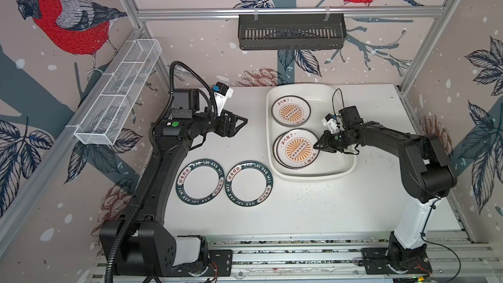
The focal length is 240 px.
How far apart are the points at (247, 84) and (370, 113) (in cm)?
62.6
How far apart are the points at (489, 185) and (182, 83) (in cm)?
130.1
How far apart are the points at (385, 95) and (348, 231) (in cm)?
69.5
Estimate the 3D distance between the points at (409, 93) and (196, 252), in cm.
118.5
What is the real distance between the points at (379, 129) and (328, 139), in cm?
22.6
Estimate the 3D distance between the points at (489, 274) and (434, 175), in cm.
51.7
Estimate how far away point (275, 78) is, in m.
1.238
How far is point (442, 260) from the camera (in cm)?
76.0
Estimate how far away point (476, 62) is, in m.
0.791
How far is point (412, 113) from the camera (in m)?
1.195
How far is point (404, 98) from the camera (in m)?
1.261
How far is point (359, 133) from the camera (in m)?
0.747
